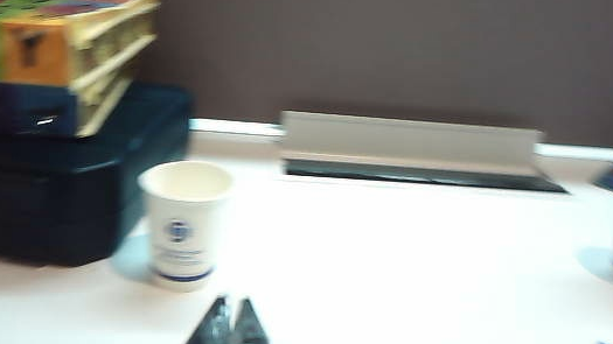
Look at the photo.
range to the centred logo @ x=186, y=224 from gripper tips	12.3 inches.
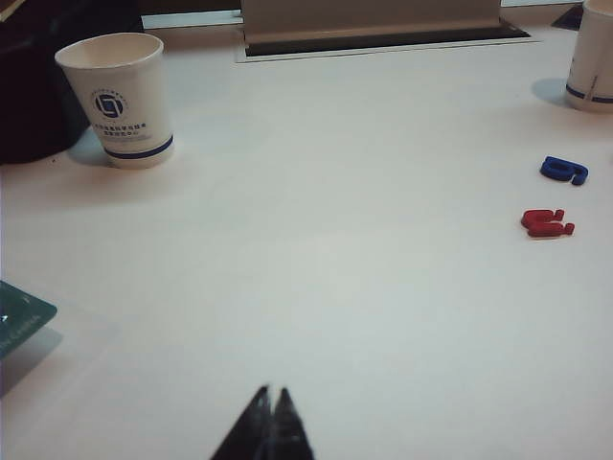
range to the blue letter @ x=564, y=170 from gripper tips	12.7 inches.
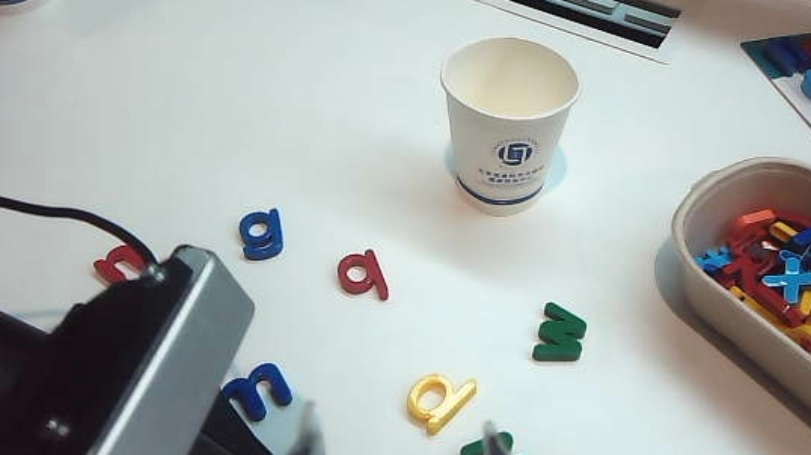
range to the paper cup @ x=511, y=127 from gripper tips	10.3 inches.
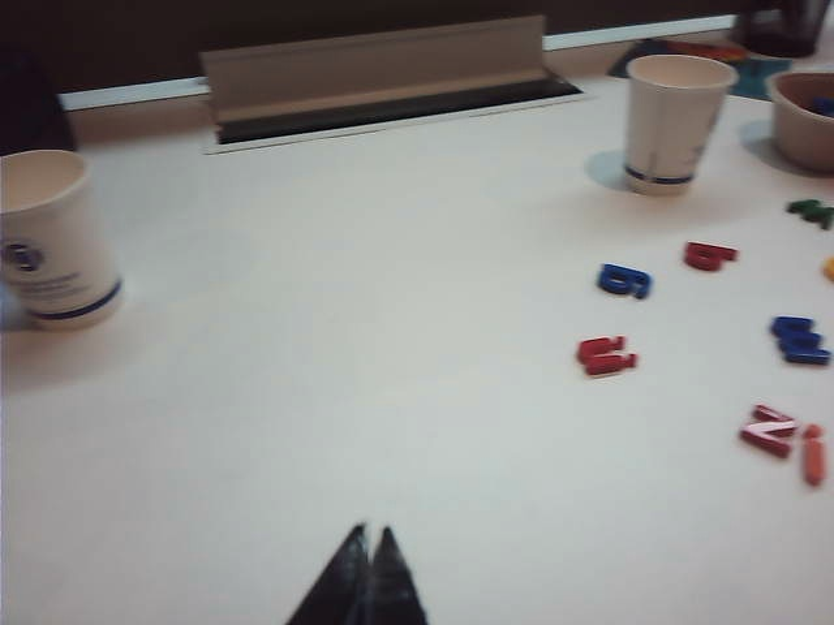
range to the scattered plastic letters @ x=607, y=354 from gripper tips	9.9 inches.
